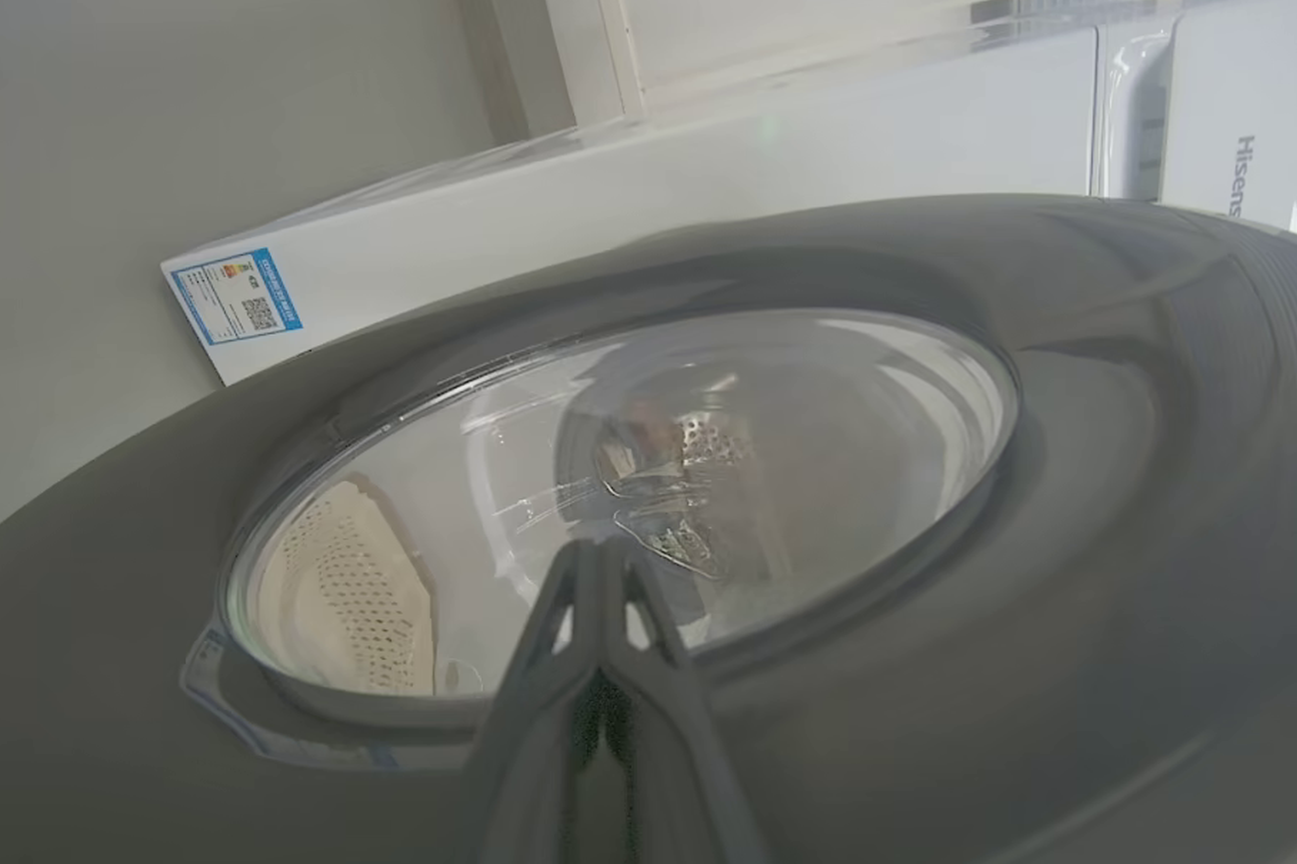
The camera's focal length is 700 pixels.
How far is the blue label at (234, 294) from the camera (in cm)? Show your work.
True size ≈ 7.2 cm
Opposite edges: (225, 259), (246, 341)
Size in pixels = √((246 − 225)² + (341 − 259)²) = 85 px
Distance = focal length × true size ÷ size in pixels = 700 × 7.2 ÷ 85 = 59.3 cm
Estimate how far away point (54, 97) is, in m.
0.50
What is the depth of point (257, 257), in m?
0.57
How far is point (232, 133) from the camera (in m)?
0.64
